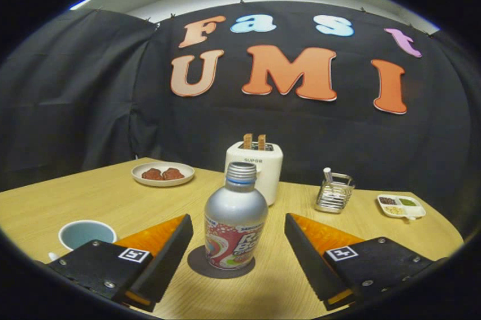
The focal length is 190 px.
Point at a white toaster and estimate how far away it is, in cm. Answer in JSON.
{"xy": [262, 169], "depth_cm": 41.1}
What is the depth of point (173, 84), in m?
0.809
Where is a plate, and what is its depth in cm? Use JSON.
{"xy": [163, 174], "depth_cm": 58.1}
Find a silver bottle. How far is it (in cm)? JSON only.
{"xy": [234, 218], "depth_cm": 17.5}
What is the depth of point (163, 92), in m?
0.826
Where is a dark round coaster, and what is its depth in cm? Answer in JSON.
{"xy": [213, 271], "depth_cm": 21.5}
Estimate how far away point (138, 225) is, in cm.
30.1
